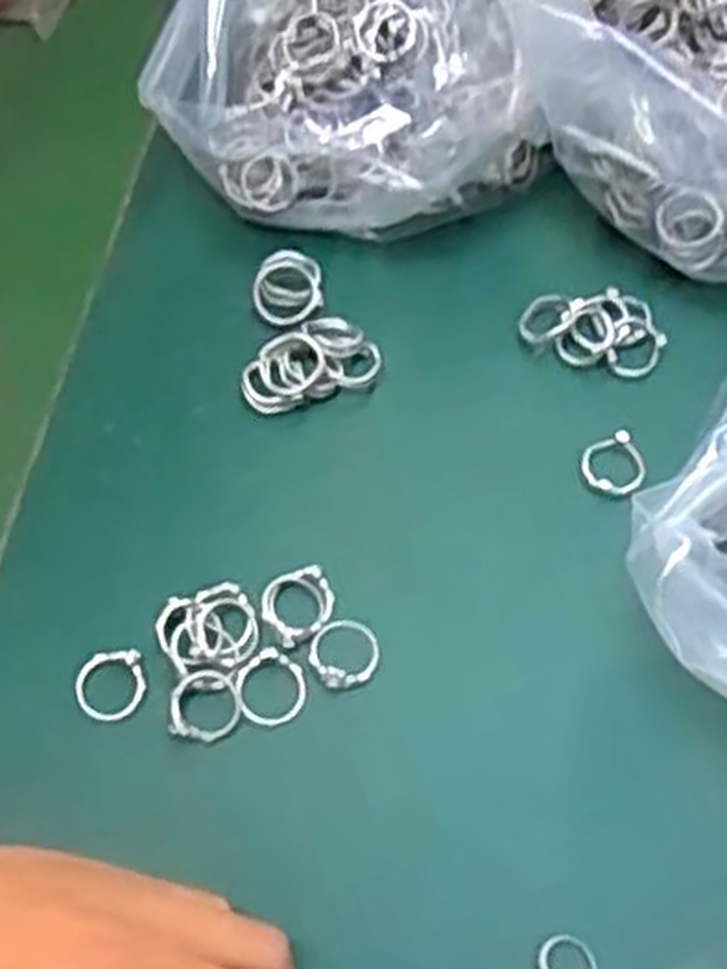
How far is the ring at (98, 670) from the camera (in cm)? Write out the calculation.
Edge pixels: (110, 650), (110, 724)
Physical size ≈ 2.3 cm
Size in pixels = 724 − 650 = 74 px
Focal length ≈ 1170 px
Depth = focal length × physical size / size in pixels = 1170 × 2.3 / 74 = 36.4 cm
